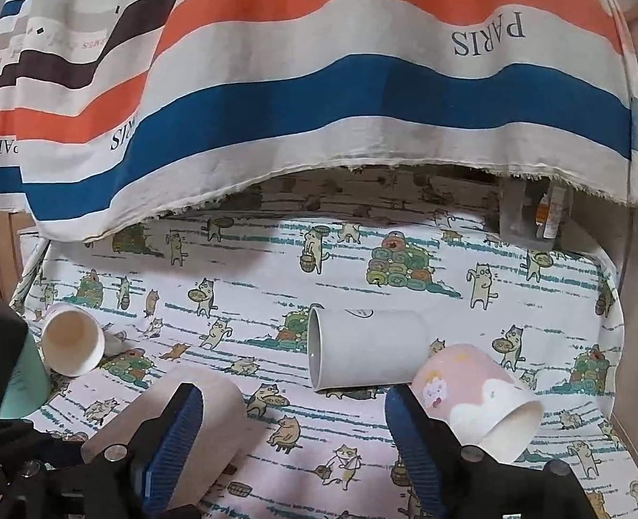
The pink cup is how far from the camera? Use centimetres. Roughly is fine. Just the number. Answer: 18
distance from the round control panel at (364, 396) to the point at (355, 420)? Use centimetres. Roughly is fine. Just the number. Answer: No round control panel visible.
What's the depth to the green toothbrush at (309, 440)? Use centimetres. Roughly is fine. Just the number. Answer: Green toothbrush not visible.
